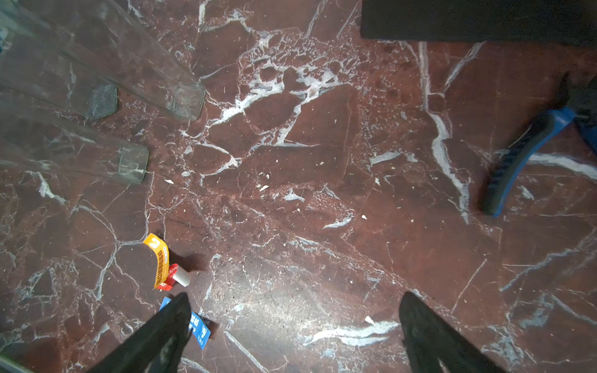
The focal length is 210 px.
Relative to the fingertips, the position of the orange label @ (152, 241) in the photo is higher.
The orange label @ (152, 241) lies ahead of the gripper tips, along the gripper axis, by 16.1 cm.
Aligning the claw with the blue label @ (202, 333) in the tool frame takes 11.2 cm to the left and 17.9 cm down.
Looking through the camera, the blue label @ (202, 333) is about 25.6 cm away.
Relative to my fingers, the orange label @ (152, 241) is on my left.
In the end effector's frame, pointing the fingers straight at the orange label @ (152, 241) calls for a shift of 19.6 cm to the left and 10.8 cm down.
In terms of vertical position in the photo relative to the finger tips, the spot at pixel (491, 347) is further down.
